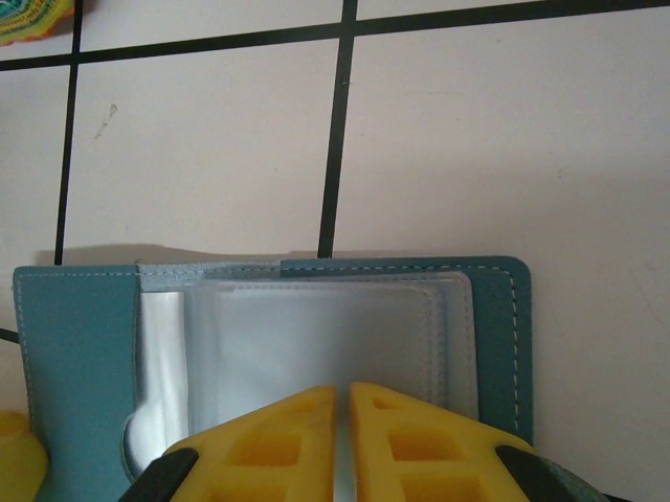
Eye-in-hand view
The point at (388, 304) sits 0.09 m from the camera.
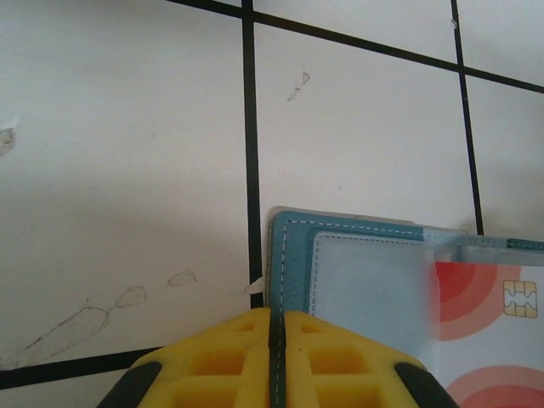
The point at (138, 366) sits 0.06 m from the camera.
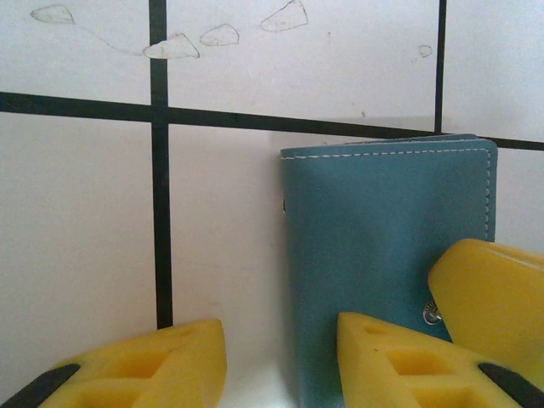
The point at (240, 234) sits 0.09 m from the camera.
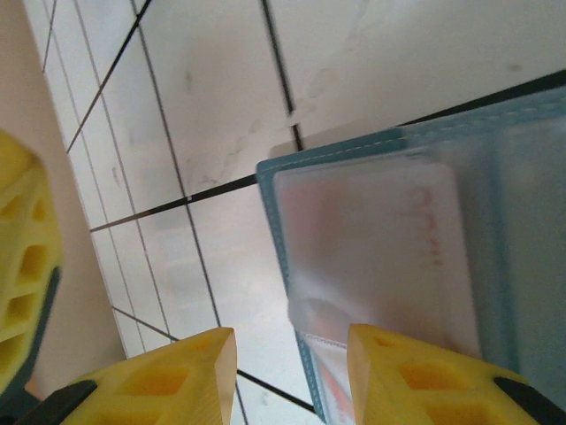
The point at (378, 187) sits 0.09 m from the camera.
